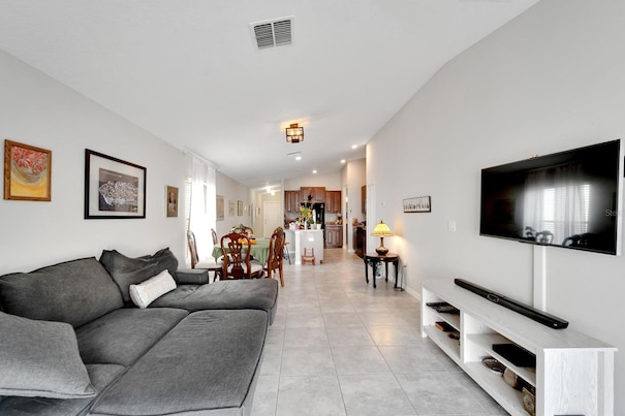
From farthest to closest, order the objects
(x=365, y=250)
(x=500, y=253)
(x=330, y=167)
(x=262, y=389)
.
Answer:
1. (x=330, y=167)
2. (x=365, y=250)
3. (x=500, y=253)
4. (x=262, y=389)

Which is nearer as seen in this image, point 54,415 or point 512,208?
point 54,415

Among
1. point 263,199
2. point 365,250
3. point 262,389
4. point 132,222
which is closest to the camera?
point 262,389

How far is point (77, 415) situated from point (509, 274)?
9.72 ft

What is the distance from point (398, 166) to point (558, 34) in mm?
3028

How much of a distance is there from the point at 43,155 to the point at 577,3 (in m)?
3.85

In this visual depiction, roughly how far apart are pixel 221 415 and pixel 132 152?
3.01 meters

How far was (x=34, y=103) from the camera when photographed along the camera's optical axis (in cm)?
199

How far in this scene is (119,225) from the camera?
2971 millimetres

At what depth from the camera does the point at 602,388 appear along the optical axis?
1459 millimetres

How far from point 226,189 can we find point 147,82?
531 centimetres

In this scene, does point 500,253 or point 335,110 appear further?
point 335,110

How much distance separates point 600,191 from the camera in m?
1.60

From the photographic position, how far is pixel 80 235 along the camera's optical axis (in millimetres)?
2427

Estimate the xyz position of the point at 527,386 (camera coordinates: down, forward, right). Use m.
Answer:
(1.18, 1.81, 1.41)

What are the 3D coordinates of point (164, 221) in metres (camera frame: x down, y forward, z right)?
(0.19, 3.94, -2.10)

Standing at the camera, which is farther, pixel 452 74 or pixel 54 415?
pixel 452 74

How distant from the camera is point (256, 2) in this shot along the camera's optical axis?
1.80 m

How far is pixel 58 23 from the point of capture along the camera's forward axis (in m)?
1.62

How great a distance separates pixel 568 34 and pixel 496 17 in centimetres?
70

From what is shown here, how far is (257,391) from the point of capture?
78.5 inches

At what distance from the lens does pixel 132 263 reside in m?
2.67

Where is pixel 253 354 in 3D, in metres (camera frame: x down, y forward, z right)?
(0.90, 1.69, -0.36)
